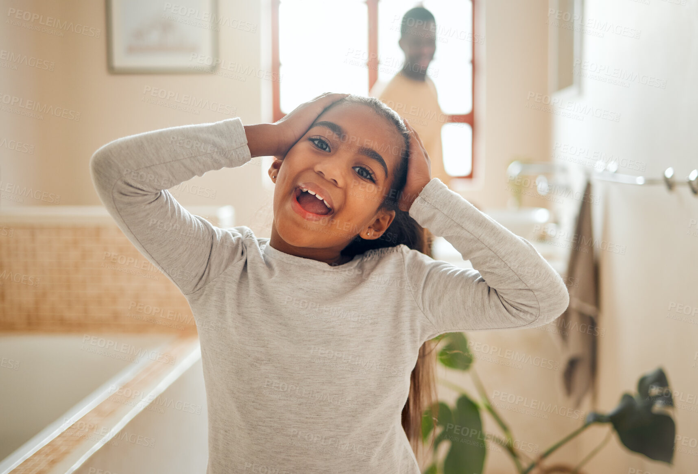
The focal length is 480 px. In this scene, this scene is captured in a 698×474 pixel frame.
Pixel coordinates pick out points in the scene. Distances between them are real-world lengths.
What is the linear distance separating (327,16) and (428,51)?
4.22ft

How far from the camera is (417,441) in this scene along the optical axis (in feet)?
3.04

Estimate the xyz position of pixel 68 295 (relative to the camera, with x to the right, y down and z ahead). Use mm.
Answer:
(-885, 186, 1510)

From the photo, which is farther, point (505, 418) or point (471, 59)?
point (471, 59)

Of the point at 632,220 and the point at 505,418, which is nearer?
the point at 632,220

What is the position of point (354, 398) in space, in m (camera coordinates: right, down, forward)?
(0.01, 0.22, 0.66)

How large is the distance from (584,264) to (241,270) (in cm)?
131

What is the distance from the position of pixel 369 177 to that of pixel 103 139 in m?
1.72

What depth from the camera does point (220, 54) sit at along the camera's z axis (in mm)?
2533

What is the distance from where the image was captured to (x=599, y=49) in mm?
1732

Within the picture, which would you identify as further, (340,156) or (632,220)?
(632,220)

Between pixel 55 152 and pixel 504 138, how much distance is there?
2.29 meters

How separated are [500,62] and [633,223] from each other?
1.72 meters

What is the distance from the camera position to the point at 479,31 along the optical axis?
112 inches

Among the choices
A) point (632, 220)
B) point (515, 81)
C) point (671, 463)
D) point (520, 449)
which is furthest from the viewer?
point (515, 81)

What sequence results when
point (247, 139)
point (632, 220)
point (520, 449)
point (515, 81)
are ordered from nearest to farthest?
1. point (247, 139)
2. point (632, 220)
3. point (520, 449)
4. point (515, 81)

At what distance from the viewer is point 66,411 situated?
1287 mm

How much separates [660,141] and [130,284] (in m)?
1.56

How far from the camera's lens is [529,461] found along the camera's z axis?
1.58m

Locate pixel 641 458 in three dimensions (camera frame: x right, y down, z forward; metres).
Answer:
(0.79, 0.60, 1.29)

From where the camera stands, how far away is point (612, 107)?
1.58 m

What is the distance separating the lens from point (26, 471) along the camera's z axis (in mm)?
692

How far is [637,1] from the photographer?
1.37 meters
